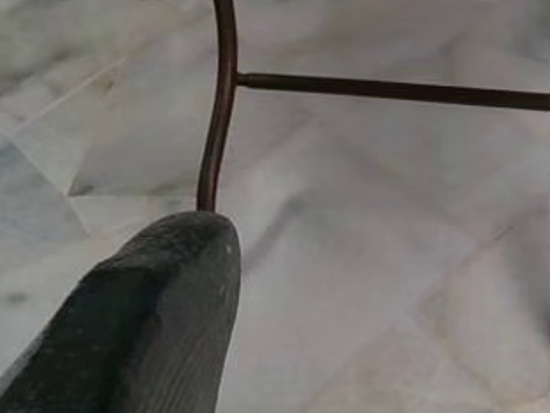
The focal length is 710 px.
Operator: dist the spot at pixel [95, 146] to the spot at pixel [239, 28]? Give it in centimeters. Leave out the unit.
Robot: 25.8
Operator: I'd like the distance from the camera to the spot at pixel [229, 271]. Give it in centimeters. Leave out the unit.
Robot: 9.8
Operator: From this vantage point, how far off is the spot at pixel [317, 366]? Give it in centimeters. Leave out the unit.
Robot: 78.2
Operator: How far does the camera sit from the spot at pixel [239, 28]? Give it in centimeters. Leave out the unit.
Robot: 103.0
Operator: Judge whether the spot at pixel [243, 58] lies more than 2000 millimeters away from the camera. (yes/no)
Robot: No
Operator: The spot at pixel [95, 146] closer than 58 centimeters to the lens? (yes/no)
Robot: No
